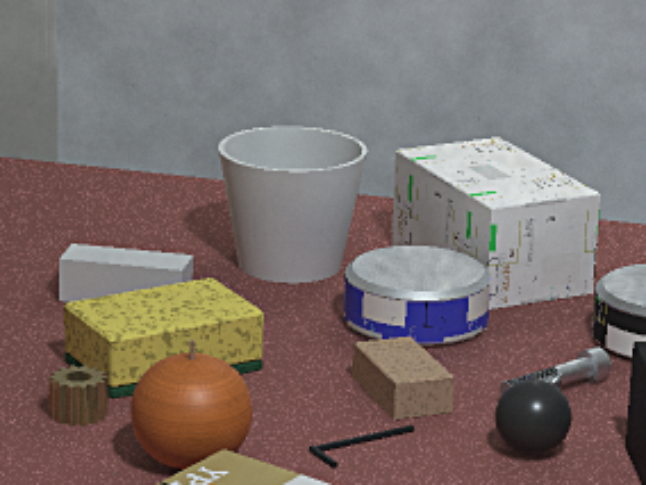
Work out how far the block at x=117, y=272 is from the camera's viewpoint. Round it. about 1.5m
I'd like the distance from the camera to the gear at x=78, y=395. Round it. about 1.4m
What depth would a depth sensor at the camera report for the can at x=417, y=294? Round it. about 1.5m
From where this photo was taken, how far away is the spot at pixel x=208, y=431? Round it. about 1.3m
What's the camera depth reading for the spot at pixel x=576, y=192? Round it. about 1.6m
Find the distance between the spot at pixel x=401, y=370 and the camera. Round it. about 1.4m
Kindly provide the distance between the gear at x=78, y=395 and the spot at pixel x=189, y=303. Round it. about 0.1m
distance from camera to the spot at pixel x=471, y=222? Round it. about 1.5m
